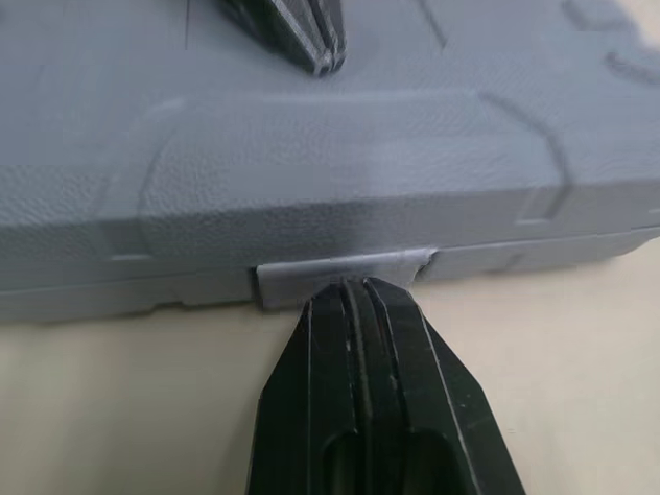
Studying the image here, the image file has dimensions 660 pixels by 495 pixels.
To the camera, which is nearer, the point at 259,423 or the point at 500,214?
the point at 259,423

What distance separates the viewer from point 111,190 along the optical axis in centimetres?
7.2

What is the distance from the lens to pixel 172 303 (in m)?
0.104

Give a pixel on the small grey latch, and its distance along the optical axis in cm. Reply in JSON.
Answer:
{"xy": [340, 272], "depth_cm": 8.9}

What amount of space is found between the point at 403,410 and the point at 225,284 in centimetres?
4.7

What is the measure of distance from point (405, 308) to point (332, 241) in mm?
19

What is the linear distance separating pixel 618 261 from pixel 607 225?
1.43 inches

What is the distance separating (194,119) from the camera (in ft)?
0.264

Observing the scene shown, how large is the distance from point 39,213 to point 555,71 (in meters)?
0.111

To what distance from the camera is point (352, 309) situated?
8.0cm

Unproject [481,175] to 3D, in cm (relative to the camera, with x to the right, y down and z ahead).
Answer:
(2.9, -1.4, 7.9)

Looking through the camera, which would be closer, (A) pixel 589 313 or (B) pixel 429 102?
(B) pixel 429 102

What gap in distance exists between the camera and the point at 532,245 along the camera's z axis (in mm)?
99

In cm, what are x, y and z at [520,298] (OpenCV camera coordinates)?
(5.3, 1.4, 11.4)

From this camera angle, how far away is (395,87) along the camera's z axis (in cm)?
9.0

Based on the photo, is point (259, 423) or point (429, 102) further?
point (429, 102)

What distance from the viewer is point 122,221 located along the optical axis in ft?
0.232

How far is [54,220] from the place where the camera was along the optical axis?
0.225 feet
